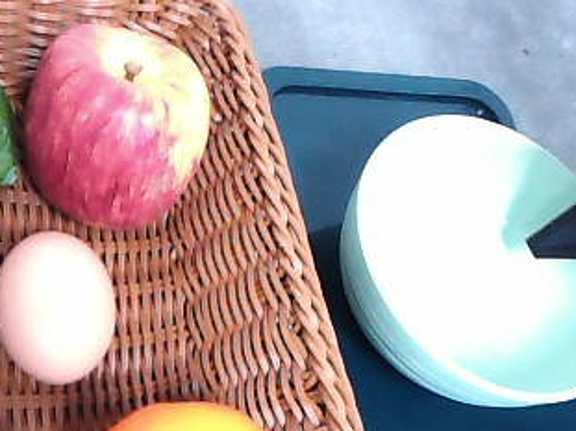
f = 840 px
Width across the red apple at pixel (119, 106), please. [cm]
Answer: 6.7 centimetres
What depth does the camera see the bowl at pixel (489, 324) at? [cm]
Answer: 41.0 centimetres
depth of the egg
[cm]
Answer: 29.7 centimetres
